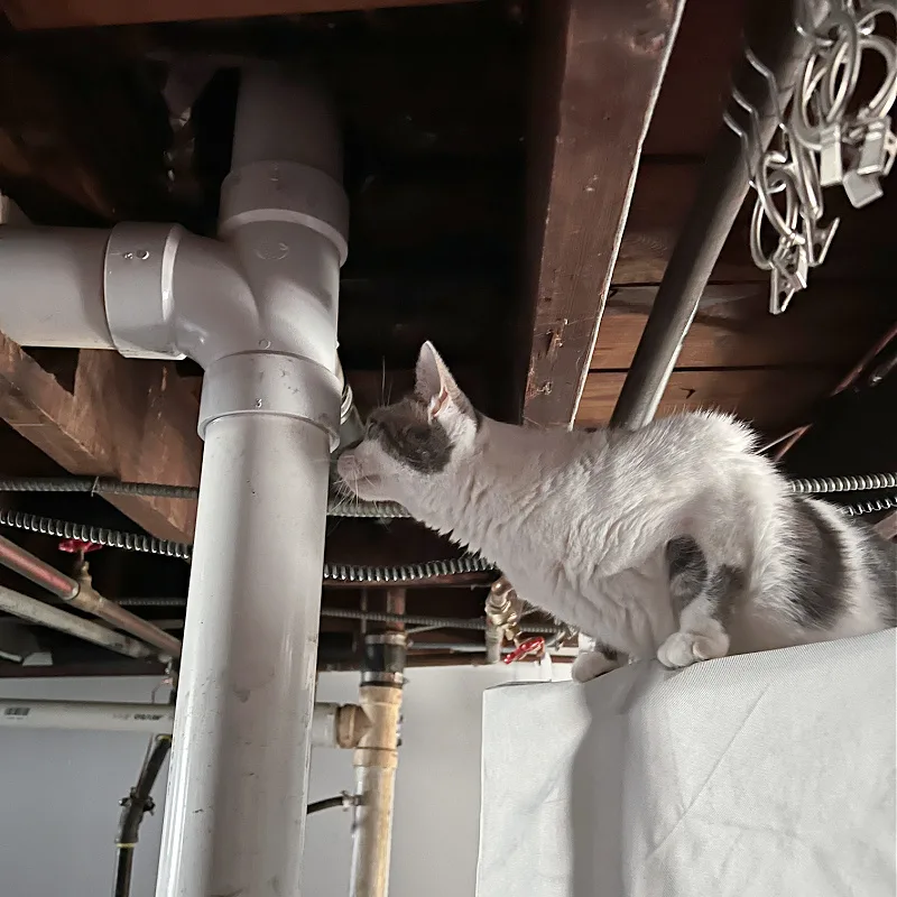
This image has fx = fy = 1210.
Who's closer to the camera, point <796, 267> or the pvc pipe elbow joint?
Point <796, 267>
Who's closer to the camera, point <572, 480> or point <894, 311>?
Point <572, 480>
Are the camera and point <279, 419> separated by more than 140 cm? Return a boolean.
False
